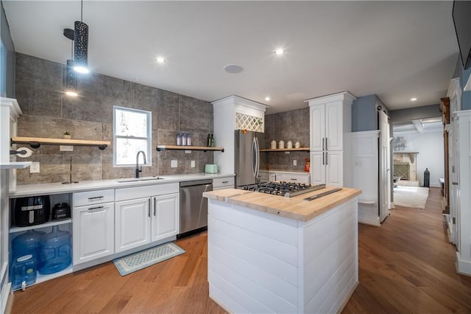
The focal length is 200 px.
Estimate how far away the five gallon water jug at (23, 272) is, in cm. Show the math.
Endpoints: (23, 255), (23, 289)
Physical size ≈ 33.6 cm
Apparent size = 289 − 255 = 34 px
Depth = focal length × physical size ÷ apparent size = 200 × 33.6 ÷ 34 = 197.6 cm
